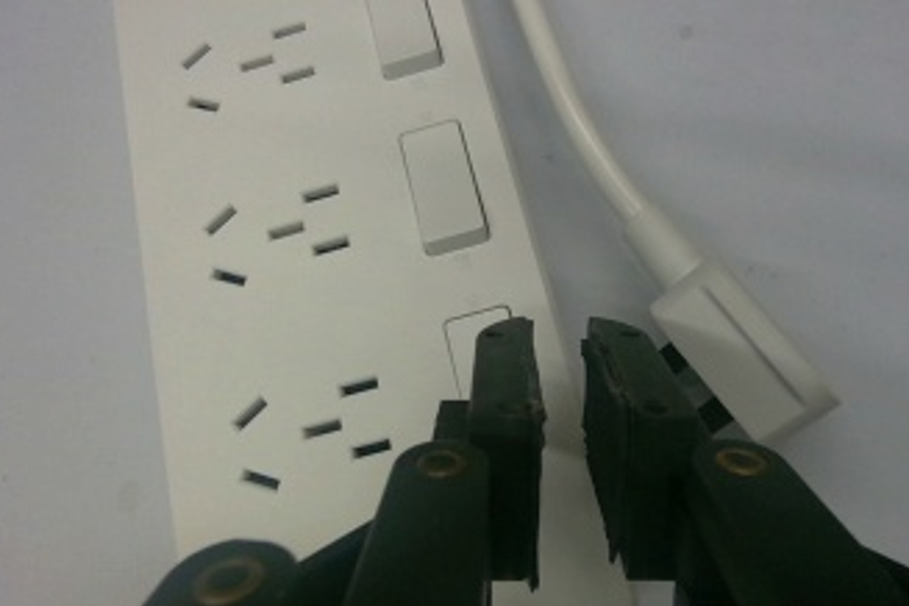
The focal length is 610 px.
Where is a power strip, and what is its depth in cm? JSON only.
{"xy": [340, 251], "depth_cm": 12.9}
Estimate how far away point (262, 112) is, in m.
0.14
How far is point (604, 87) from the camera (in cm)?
16.1
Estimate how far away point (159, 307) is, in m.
0.13
